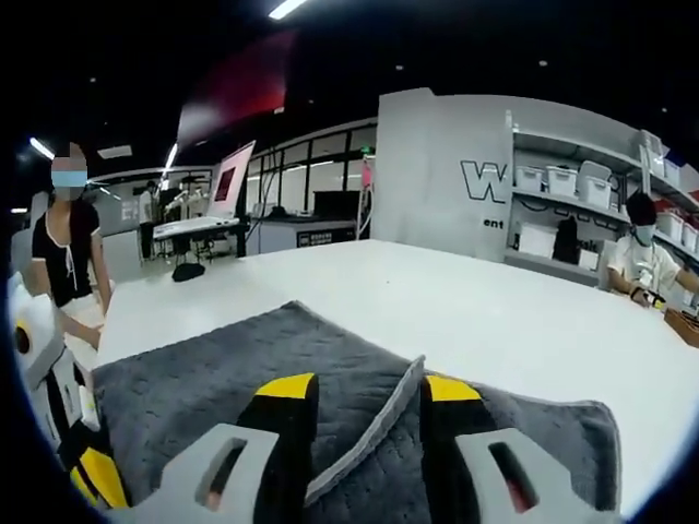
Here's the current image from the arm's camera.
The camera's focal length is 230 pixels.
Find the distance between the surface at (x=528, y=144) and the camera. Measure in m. 1.51 metres
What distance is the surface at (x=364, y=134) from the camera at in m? 3.49 metres
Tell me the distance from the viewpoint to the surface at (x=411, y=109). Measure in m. 2.28 metres
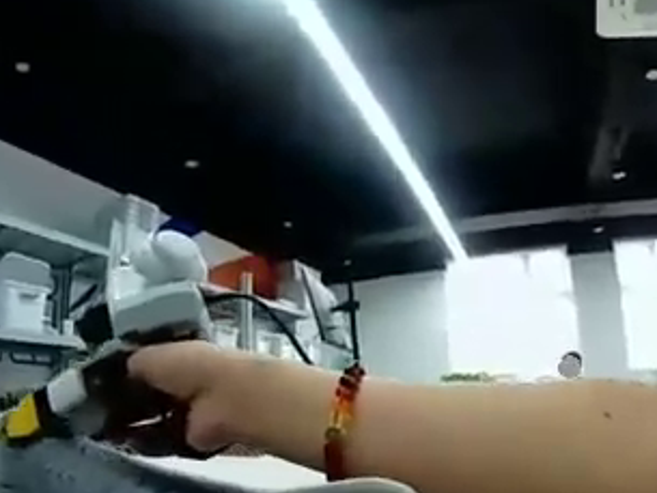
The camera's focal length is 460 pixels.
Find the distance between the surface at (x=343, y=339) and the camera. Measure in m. 2.30 metres
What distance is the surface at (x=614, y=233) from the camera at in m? 5.00 metres
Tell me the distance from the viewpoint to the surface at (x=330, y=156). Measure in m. 3.63 metres
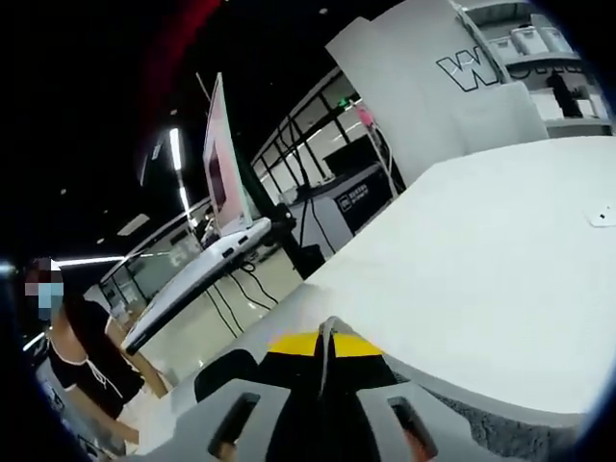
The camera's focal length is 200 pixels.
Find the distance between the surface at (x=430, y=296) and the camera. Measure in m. 0.17 metres
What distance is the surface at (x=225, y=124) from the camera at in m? 0.23 metres
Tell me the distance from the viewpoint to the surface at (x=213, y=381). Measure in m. 0.17 metres
